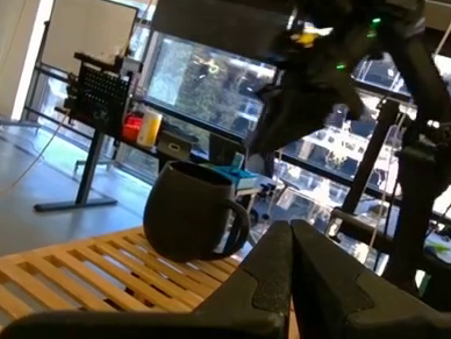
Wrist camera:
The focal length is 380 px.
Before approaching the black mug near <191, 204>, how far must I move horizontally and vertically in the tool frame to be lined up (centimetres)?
In gripper coordinates, pointing the fingers straight at the black mug near <191, 204> calls for a shift of 8.2 centimetres left and 13.2 centimetres down.

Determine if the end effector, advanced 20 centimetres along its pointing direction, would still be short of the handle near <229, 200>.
Yes.

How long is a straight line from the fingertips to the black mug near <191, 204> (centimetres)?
The fingertips are 33.6 centimetres from the black mug near <191, 204>.

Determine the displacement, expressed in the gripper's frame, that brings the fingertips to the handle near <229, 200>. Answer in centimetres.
In the end effector's own frame, reaching the handle near <229, 200> takes a move of 3.8 centimetres left, 13.3 centimetres down and 30.9 centimetres forward.

